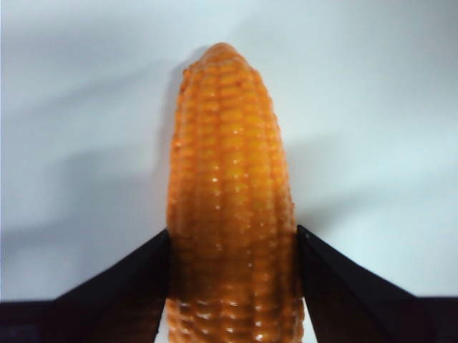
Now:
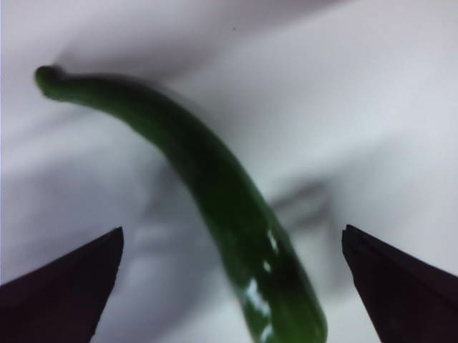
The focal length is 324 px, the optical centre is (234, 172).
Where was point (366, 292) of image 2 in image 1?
on the gripper
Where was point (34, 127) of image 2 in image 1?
out of view
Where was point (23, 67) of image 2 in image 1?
out of view
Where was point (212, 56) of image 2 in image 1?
out of view
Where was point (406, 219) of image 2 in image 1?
out of view
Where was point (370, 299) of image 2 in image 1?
on the gripper
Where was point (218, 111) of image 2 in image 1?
out of view
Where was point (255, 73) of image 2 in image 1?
out of view
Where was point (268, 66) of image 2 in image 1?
out of view
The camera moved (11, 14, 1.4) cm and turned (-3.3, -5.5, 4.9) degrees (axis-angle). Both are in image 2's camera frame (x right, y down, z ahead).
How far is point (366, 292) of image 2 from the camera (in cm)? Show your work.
Match in image 1: it moves with the camera, so can't triangulate
Depth: about 8.1 cm
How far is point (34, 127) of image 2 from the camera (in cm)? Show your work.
Match in image 1: out of view, so can't triangulate
Depth: about 14.8 cm
